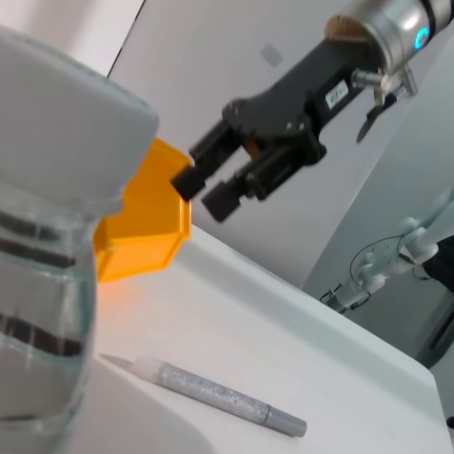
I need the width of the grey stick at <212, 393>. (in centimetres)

Roughly 1.7 cm.

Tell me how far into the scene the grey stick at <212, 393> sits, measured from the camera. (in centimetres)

39.3 cm, roughly.

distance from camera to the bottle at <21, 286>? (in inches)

Roughly 3.8 in.

